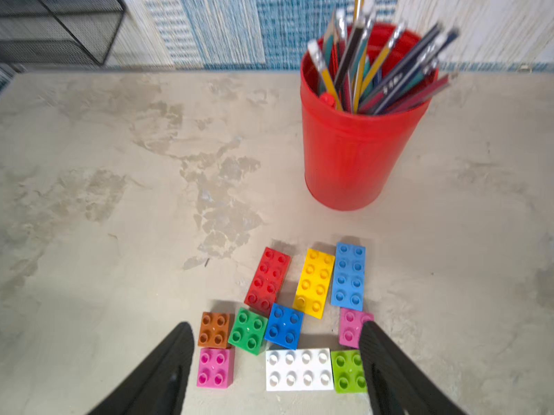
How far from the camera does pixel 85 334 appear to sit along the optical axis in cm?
29.0

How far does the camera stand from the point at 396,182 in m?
0.315

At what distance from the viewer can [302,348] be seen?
256 millimetres

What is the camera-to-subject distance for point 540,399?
0.711 feet

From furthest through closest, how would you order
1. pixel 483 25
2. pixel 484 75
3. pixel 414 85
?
pixel 484 75
pixel 483 25
pixel 414 85

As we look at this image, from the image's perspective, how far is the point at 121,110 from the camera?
453mm

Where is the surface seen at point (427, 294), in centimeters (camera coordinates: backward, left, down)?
(-26.1, -16.7, 9.1)

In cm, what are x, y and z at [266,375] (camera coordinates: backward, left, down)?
(-25.3, 1.2, 16.9)

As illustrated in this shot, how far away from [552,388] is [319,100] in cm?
32.5

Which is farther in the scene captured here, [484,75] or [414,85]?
[484,75]

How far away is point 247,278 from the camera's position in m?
0.292

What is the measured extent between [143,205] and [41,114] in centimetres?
35.9

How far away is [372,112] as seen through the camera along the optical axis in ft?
0.688

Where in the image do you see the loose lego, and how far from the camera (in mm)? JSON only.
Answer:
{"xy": [313, 280], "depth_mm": 262}

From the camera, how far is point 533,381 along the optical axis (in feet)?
0.728

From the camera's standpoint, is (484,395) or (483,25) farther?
(483,25)

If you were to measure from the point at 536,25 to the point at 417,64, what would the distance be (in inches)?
12.71

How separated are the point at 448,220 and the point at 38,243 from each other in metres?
0.579
